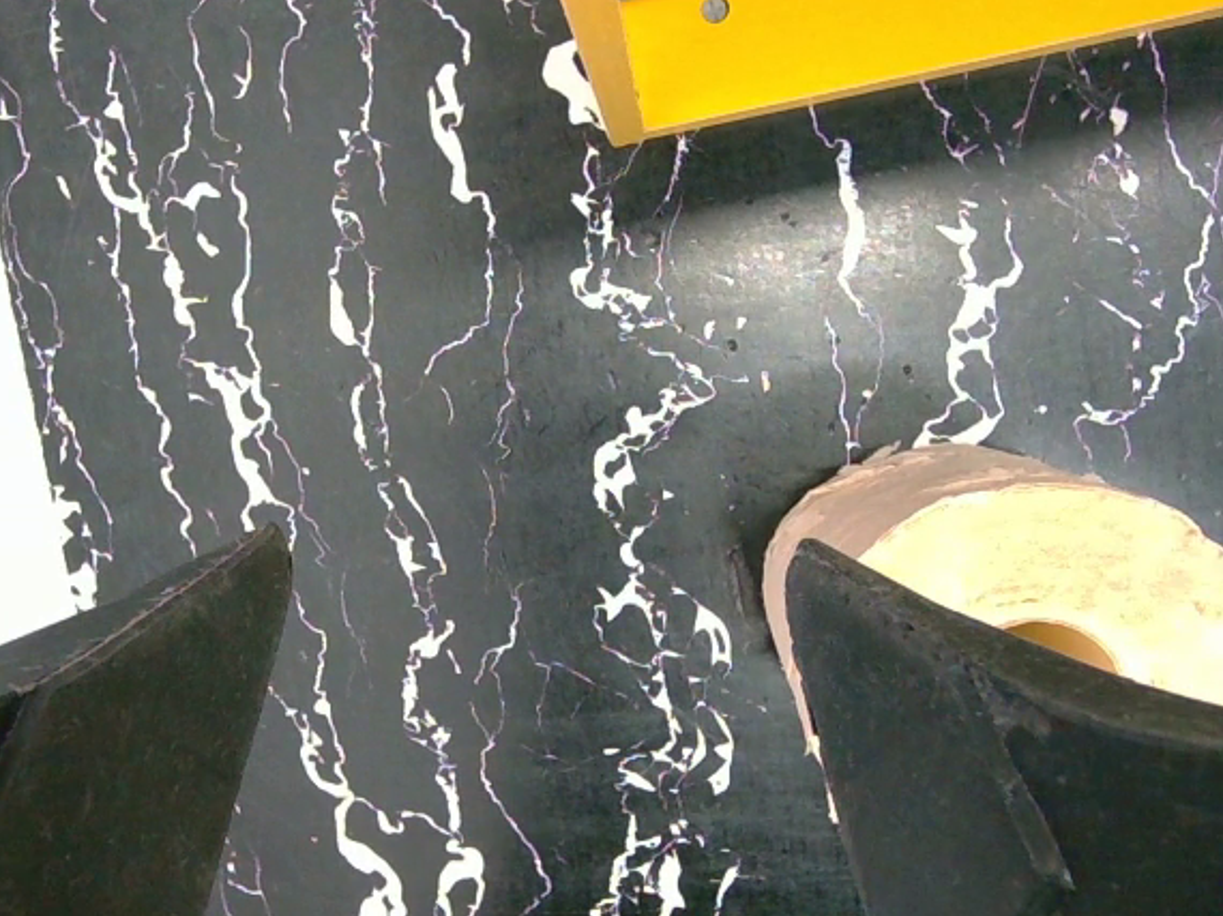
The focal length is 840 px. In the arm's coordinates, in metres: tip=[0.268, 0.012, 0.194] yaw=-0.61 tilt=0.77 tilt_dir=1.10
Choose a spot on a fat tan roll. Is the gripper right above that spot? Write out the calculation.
Fat tan roll: pixel (1084, 567)
Spot straight below the gripper: (605, 443)
Gap right in the image: about 0.126 m
Gap up in the image: about -0.017 m
Image right, in the arm's axes = (cos(yaw), sin(yaw)) = (cos(-0.61), sin(-0.61)) = (0.820, -0.573)
Image up, in the arm's axes = (-sin(yaw), cos(yaw)) = (0.573, 0.820)
Move = gap right * image right + gap up * image up = 0.126 * (0.820, -0.573) + (-0.017) * (0.573, 0.820) = (0.094, -0.086) m
New position = tip + move = (0.268, 0.012) + (0.094, -0.086) = (0.362, -0.074) m
Length of the move = sqrt(0.094^2 + (-0.086)^2) = 0.127 m
Lined up (within 0.02 m)? 0.127 >= 0.02, so no
